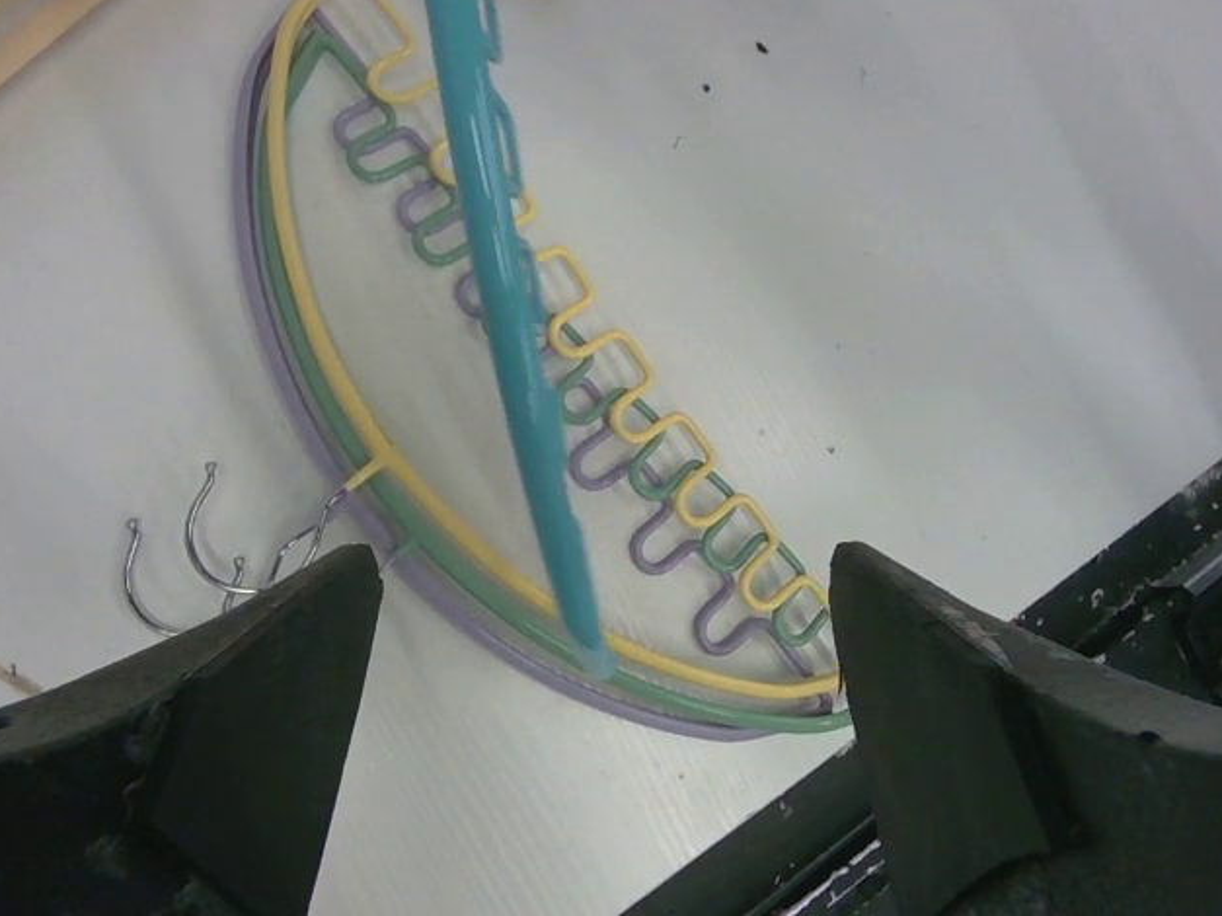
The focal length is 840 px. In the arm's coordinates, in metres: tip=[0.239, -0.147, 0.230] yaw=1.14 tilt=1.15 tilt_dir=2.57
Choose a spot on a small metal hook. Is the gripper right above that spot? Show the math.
Small metal hook: pixel (141, 612)
Spot straight below the gripper: (449, 617)
Error right in the picture ≈ -0.116 m
Error up in the picture ≈ -0.001 m
Picture right, in the arm's axes = (cos(yaw), sin(yaw)) = (cos(1.14), sin(1.14)) = (0.418, 0.909)
Picture up, in the arm's axes = (-sin(yaw), cos(yaw)) = (-0.909, 0.418)
Move = error right × picture right + error up × picture up = -0.116 × (0.418, 0.909) + (-0.001) × (-0.909, 0.418) = (-0.048, -0.106) m
Target = tip + move = (0.239, -0.147) + (-0.048, -0.106) = (0.191, -0.253) m
Distance to move = √((-0.048)² + (-0.106)²) = 0.116 m
Lined up (within 0.02 m)? 0.116 ≥ 0.02, so no
